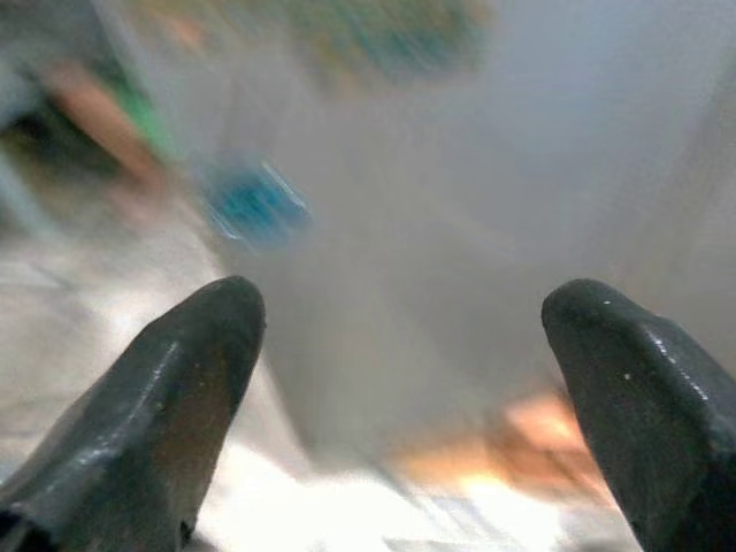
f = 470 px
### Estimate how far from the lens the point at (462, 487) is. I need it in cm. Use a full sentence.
The point at (462, 487) lies at roughly 85.2 cm from the camera.

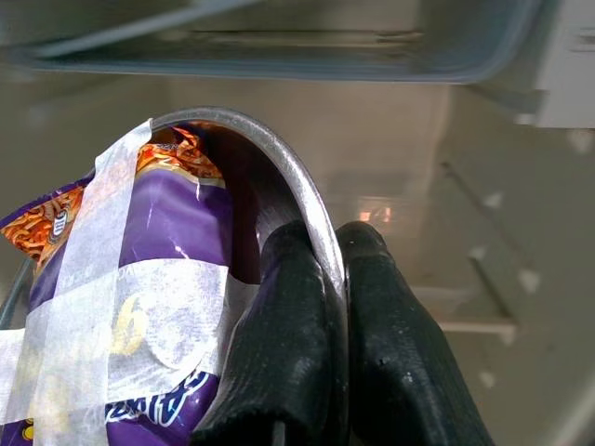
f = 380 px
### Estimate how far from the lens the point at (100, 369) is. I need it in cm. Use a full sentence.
The point at (100, 369) lies at roughly 9.2 cm from the camera.

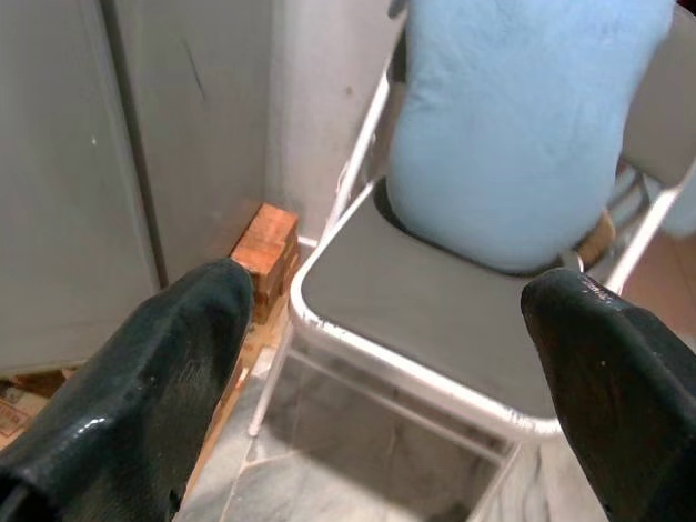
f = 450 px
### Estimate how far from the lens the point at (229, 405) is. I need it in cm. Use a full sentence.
The point at (229, 405) lies at roughly 85.8 cm from the camera.

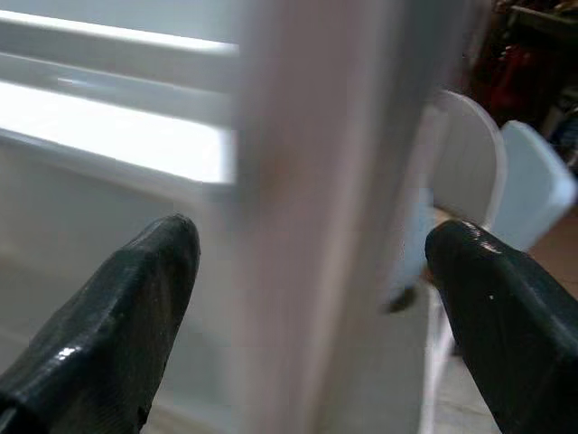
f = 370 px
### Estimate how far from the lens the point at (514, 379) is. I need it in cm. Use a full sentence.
The point at (514, 379) lies at roughly 6.7 cm from the camera.

